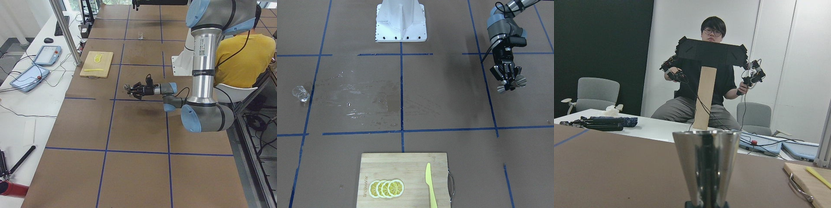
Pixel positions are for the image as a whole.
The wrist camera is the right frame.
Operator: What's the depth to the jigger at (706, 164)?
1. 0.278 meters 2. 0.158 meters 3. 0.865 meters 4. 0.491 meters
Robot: 2
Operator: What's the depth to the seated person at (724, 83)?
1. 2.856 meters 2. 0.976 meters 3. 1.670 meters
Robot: 3
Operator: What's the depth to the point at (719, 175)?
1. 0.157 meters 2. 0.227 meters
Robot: 1
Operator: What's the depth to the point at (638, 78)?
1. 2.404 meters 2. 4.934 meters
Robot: 1
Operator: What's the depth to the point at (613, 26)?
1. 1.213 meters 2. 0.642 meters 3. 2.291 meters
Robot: 3
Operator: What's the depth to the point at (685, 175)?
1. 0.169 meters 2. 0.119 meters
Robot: 1
